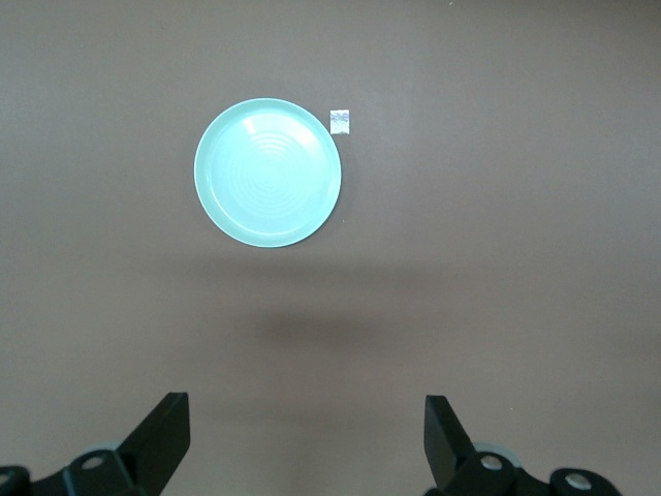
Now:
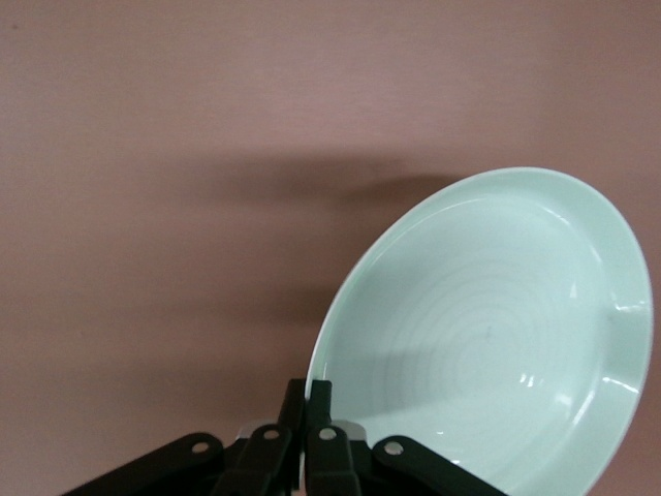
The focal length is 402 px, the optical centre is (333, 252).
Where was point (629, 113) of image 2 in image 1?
[458, 95]
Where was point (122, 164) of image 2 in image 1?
[202, 98]
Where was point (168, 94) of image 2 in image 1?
[232, 65]
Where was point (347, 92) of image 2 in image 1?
[321, 72]
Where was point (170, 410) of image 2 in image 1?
[203, 249]
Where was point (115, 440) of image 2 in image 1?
[165, 268]
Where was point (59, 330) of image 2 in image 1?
[147, 191]
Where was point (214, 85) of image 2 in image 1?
[255, 63]
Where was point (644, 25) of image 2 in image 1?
[461, 55]
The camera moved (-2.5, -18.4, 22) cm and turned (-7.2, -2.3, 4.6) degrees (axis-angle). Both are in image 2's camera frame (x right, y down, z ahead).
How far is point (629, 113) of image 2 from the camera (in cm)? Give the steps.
Same point in image 1: (458, 95)
Lens distortion: small
Without the rotation = (458, 95) rotated by (7.2, 2.3, -4.6) degrees = (468, 20)
Shift in x = 468 - 629 = -161 px
Pixels from centre = 468 - 333 = 135 px
Depth = (focal length * move right - pixels from centre * move ahead) / shift = (402 * (-2.5) - 135 * 22) / (-161) = (-1005 - 2970) / (-161) = -3975 / (-161) = 24.7 cm
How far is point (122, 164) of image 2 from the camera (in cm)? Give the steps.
Same point in image 1: (202, 98)
Lens distortion: small
Without the rotation = (202, 98) rotated by (7.2, 2.3, -4.6) degrees = (198, 51)
Shift in y = 51 - 164 = -113 px
Pixels from centre = 51 - 252 = -201 px
Depth = (focal length * move down - pixels from centre * move ahead) / shift = (402 * (-18.4) - (-201) * 22) / (-113) = (-7396.8 - (-4422)) / (-113) = -2974.8 / (-113) = 26.3 cm
